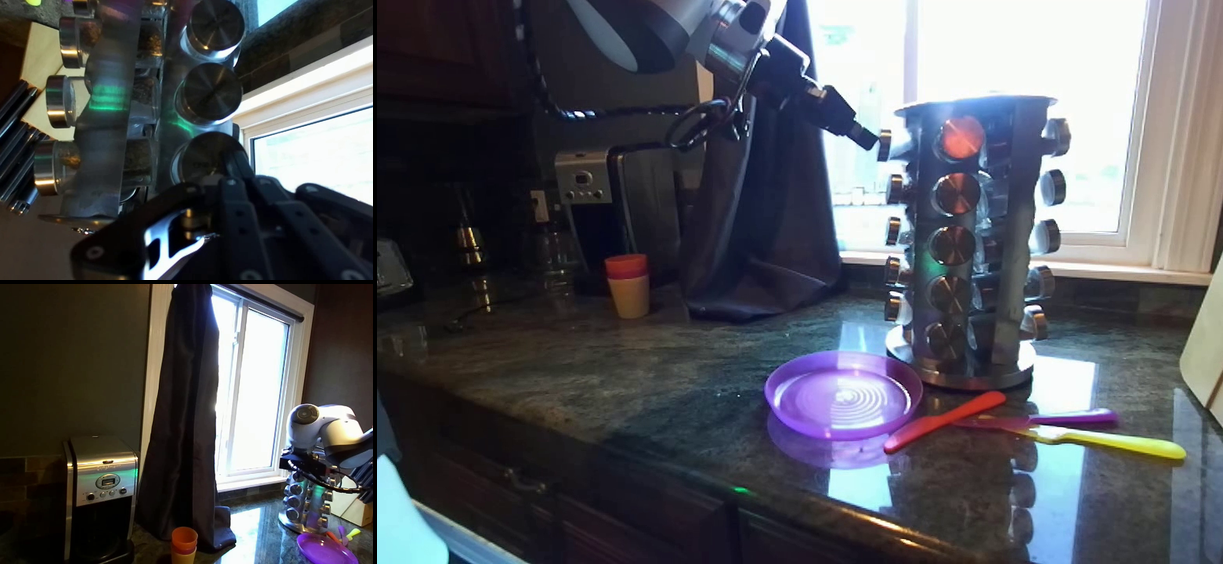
<question>Which is further off, the top-row jar at [199, 156] or point [136, 237]?</question>
<answer>My answer is the top-row jar at [199, 156].</answer>
<question>How far away does point [3, 58] sit from the point where this was shot? (Unit: cm) A rough figure will do.</question>
<answer>Close to 56 centimeters.</answer>
<question>Does the gap between the lens and point [106, 125] exceed 48 centimeters?</question>
<answer>no</answer>
<question>Which lies at the greater depth: point [156, 160] or point [332, 223]?</question>
<answer>The more distant is point [156, 160].</answer>
<question>distance from camera to point [183, 53]? (Unit: cm) A rough figure will do.</question>
<answer>It's 25 centimeters away.</answer>
